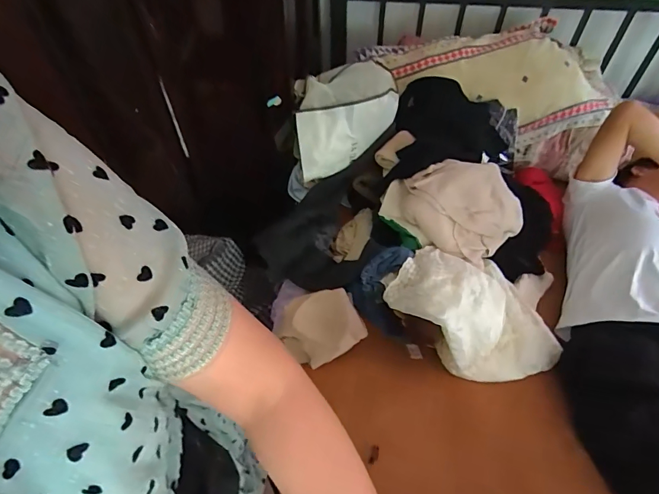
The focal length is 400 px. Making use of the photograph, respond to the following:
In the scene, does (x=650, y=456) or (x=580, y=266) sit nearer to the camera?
(x=650, y=456)

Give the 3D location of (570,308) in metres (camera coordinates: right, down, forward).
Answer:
(0.586, 0.150, 0.962)

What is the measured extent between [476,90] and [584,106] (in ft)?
1.168

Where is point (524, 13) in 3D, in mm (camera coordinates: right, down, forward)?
(712, -851, 1446)

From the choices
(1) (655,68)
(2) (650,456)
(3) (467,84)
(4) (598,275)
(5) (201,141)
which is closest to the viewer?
(2) (650,456)

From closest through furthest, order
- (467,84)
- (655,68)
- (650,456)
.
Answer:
(650,456), (467,84), (655,68)

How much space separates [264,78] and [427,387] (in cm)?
97.2

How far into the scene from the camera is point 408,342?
943 millimetres

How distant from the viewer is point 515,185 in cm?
121.1

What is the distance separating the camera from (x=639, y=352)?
79.3 centimetres

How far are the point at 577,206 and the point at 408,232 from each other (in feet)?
1.836

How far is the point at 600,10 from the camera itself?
1.347 meters

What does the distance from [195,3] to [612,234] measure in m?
1.283

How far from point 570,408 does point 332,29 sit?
1.255 meters

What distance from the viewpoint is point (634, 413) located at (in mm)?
770

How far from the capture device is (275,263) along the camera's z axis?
1112mm

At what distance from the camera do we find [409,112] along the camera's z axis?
1.272m

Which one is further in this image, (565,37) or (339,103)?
(565,37)

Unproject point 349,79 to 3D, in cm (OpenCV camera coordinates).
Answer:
(5.1, -43.3, 102.2)

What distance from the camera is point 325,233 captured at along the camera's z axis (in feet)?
3.573

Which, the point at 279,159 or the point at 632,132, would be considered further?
the point at 279,159

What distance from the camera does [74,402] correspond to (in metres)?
0.208

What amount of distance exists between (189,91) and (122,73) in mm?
265
